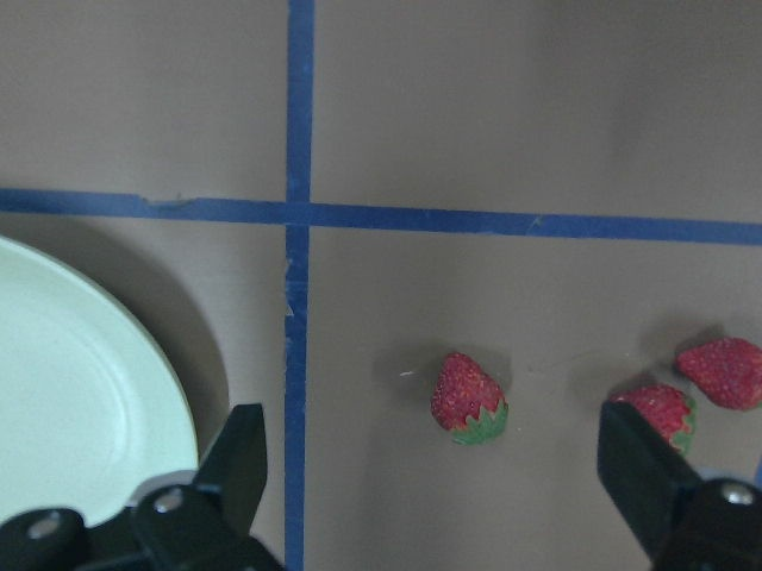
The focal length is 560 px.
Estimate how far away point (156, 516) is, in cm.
9.4
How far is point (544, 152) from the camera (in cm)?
22.2
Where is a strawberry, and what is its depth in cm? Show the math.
Location: (469, 407)
Opposite edges: (440, 376), (498, 434)
Span in the image = √((498 - 440)² + (434 - 376)²) = 82 px
Real span ≈ 3.4 cm
Depth = focal length · real span / span in the image = 560 · 3.4 / 82 = 23.2 cm
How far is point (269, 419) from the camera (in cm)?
26.0
